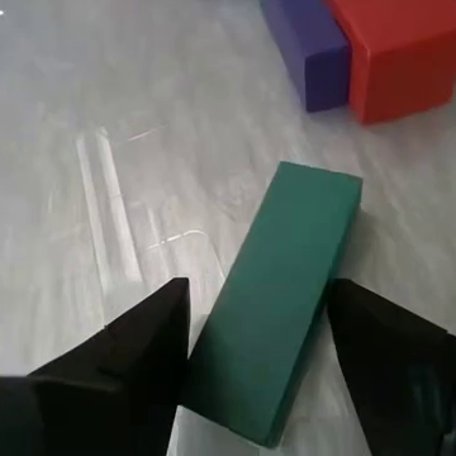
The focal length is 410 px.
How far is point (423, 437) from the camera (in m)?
0.07
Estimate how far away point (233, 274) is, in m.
0.10
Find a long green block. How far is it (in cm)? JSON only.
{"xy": [250, 354], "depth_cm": 9.4}
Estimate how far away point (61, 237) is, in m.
0.14
